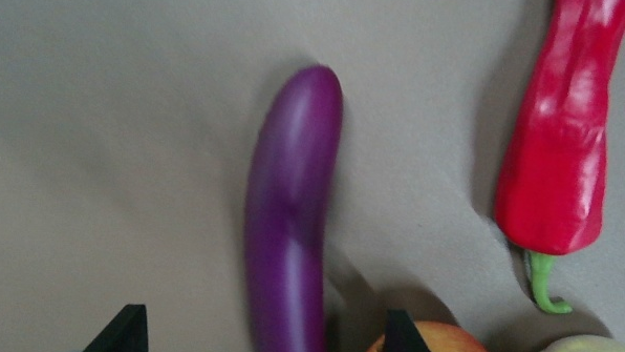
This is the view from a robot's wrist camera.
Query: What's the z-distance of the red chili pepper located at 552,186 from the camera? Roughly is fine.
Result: 180 mm
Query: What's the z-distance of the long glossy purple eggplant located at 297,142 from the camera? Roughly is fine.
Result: 178 mm
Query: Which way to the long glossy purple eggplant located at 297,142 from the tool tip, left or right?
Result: right
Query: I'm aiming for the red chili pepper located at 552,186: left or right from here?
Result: right
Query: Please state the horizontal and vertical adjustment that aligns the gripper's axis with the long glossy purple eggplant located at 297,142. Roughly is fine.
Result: right 12 mm, then up 76 mm
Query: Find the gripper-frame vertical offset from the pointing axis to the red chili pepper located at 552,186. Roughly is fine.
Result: up 57 mm
